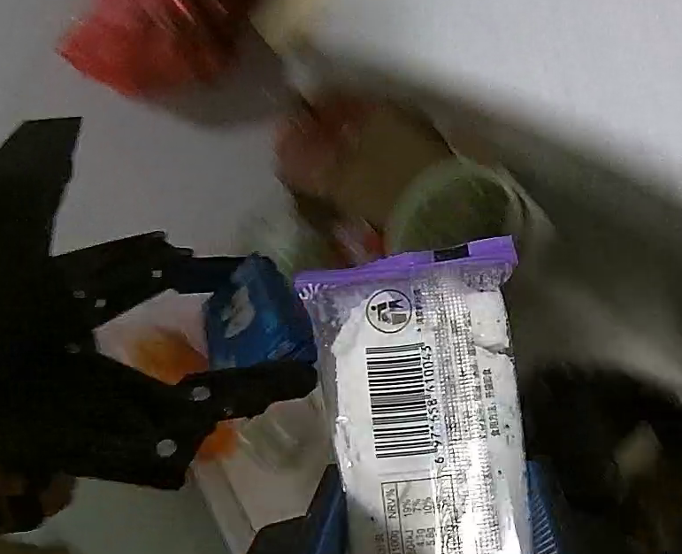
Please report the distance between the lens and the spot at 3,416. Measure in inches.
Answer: 6.2
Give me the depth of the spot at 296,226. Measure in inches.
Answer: 49.5
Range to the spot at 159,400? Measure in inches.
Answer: 7.5
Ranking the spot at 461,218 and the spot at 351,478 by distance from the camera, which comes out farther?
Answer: spot at 461,218
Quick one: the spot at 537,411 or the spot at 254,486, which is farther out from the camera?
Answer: spot at 254,486
